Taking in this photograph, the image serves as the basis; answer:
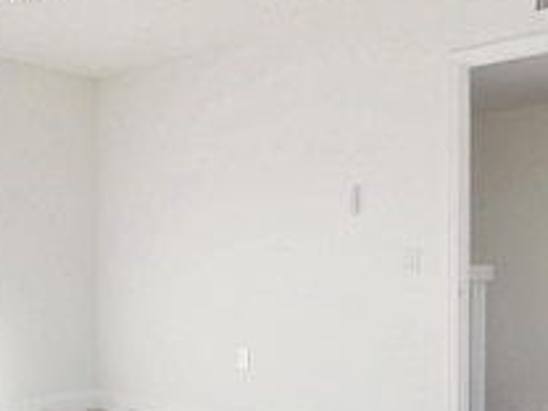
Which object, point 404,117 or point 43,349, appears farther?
point 43,349

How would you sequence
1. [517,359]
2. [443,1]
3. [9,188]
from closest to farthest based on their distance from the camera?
[443,1], [9,188], [517,359]

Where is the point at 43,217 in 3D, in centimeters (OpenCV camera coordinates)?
(-162, 7, 521)

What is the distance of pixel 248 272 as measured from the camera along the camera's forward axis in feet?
15.9

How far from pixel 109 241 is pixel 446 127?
100 inches

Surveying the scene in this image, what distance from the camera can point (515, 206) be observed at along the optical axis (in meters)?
5.97

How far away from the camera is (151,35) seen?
15.5 ft

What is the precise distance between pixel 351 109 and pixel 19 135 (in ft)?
7.22

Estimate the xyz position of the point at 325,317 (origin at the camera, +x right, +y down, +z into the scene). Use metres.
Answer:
(0.26, 0.64, 4.52)

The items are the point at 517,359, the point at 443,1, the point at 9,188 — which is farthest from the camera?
the point at 517,359

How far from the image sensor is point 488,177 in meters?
6.09

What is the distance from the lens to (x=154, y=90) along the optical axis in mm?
5380

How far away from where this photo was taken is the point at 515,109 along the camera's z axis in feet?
19.5

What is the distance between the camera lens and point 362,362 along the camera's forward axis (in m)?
4.37

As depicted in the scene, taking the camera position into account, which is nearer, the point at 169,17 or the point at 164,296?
the point at 169,17

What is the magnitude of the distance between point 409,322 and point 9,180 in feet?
8.79

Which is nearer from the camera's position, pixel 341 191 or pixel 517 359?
pixel 341 191

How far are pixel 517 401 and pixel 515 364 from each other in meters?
0.25

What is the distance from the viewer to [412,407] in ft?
13.7

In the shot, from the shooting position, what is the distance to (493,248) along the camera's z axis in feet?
20.0

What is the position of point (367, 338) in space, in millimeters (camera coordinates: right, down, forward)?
(471, 729, 4365)

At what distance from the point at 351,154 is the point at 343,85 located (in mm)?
387

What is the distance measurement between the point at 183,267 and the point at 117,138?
1.13 metres
